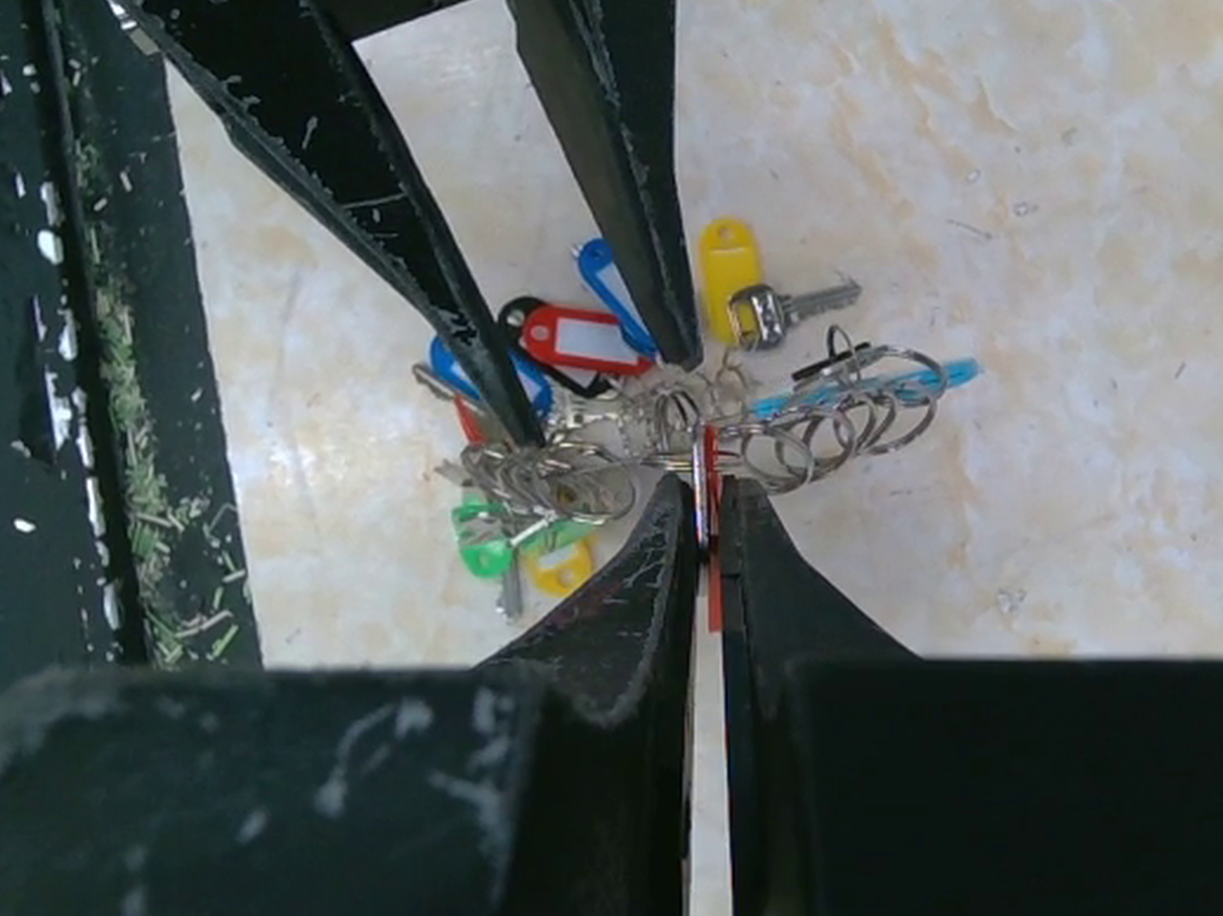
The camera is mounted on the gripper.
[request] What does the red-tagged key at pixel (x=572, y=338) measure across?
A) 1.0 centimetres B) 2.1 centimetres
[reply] B
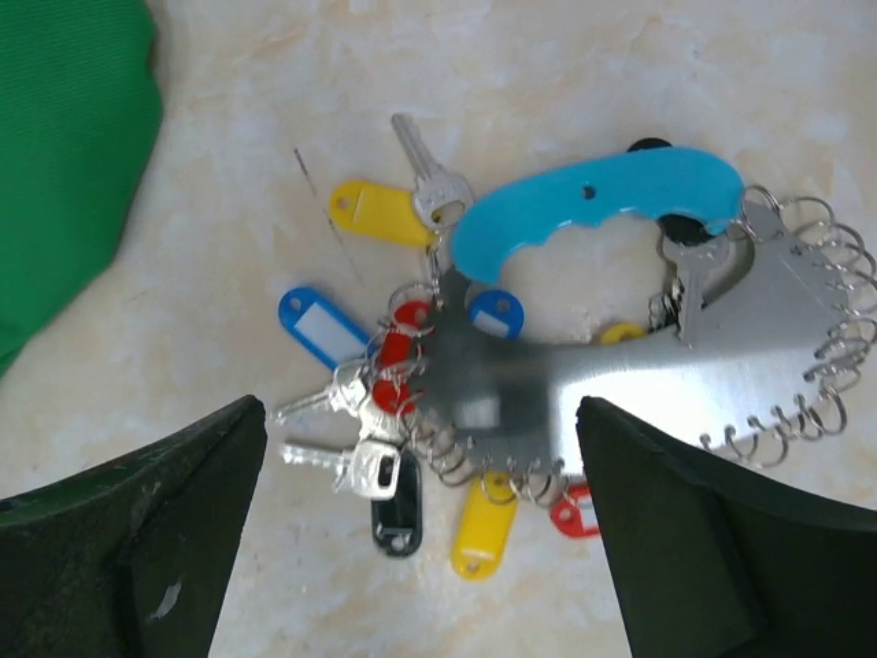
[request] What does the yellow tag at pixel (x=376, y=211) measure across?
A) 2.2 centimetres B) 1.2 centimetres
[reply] A
